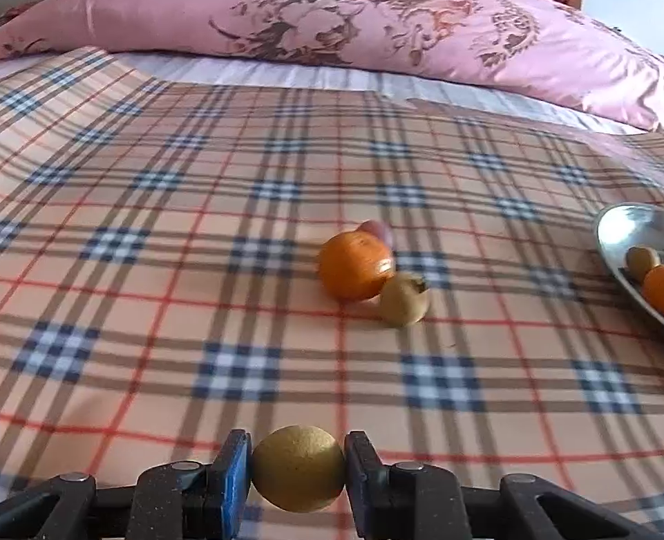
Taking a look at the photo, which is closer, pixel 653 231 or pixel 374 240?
pixel 374 240

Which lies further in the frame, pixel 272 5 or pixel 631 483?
pixel 272 5

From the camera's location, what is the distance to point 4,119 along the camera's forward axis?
1.358 feet

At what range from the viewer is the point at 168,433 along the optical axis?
0.204 metres

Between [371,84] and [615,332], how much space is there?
572 mm

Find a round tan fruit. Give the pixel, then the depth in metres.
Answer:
[297, 468], 0.127 metres

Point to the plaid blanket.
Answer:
[54, 267]

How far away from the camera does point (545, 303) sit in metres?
0.311

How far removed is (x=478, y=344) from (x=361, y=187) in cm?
19.0

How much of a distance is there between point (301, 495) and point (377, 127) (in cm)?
45.7

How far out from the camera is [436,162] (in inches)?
18.53

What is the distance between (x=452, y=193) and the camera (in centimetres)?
42.0

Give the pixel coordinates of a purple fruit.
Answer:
[377, 231]

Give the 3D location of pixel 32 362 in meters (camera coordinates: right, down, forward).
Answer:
(-0.153, 0.045, 0.228)

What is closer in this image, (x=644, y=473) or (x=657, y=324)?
(x=644, y=473)

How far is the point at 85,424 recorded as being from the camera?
20.3 centimetres

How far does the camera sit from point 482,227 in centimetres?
38.0

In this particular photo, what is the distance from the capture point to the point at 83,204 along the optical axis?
35.8 cm

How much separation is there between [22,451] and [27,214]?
219 millimetres

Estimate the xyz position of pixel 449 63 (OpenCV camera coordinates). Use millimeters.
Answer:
(201, -354, 814)
